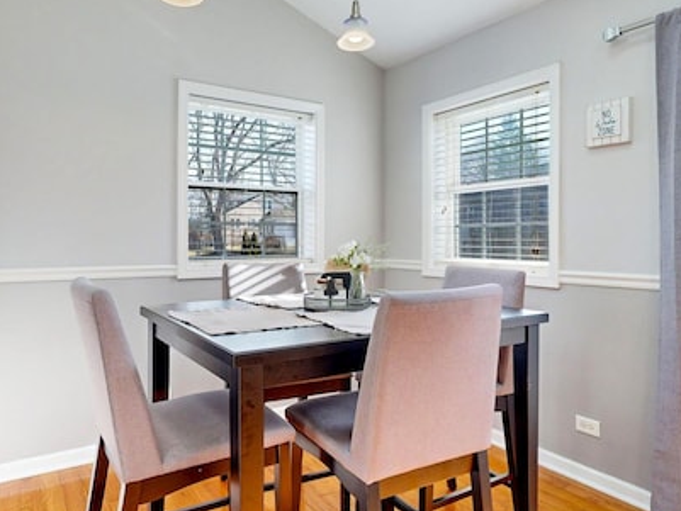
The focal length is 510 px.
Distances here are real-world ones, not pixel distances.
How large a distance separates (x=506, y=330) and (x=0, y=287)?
2.33 m

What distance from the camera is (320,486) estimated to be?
252 centimetres

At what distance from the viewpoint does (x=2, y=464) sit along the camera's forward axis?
98.0 inches

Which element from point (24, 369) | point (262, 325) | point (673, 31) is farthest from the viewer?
point (24, 369)

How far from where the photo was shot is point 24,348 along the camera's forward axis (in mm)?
2541

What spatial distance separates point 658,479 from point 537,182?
148 centimetres

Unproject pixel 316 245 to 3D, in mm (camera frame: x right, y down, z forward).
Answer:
(-167, -73, 3515)

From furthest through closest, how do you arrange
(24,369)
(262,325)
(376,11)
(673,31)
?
(376,11) > (24,369) > (673,31) > (262,325)

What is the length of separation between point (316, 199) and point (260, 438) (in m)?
2.28

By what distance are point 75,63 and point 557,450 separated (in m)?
3.21

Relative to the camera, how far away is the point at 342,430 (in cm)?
157

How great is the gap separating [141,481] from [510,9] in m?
2.83

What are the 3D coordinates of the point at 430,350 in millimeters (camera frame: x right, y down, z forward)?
(238, 252, 1391)

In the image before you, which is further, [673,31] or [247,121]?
[247,121]

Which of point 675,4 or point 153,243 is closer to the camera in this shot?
point 675,4

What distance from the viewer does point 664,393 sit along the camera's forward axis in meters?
2.16

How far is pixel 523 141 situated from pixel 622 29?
0.73m

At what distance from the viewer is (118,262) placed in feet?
9.07

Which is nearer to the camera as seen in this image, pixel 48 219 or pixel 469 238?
pixel 48 219

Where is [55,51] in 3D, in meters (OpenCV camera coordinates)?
(-1.46, -1.04, 2.55)

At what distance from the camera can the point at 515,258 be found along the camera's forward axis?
300cm

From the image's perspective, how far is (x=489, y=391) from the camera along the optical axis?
62.2 inches

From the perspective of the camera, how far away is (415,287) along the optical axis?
358 cm
